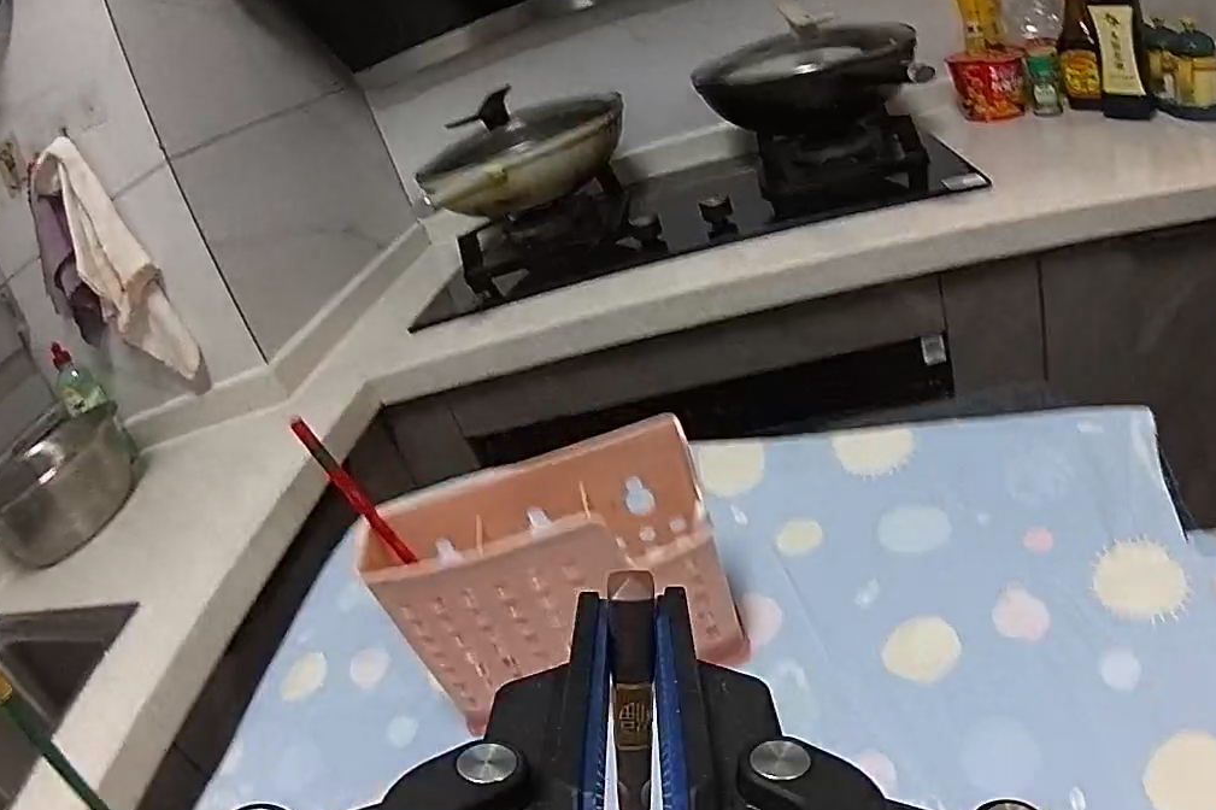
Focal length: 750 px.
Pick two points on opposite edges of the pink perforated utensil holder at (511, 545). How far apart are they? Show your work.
True size ≈ 17.8 cm
Opposite edges: (398, 626), (711, 532)
Size in pixels = √((711 - 398)² + (626 - 532)²) = 327 px
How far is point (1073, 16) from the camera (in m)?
0.867
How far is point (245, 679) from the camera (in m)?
0.580
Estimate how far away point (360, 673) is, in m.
0.515
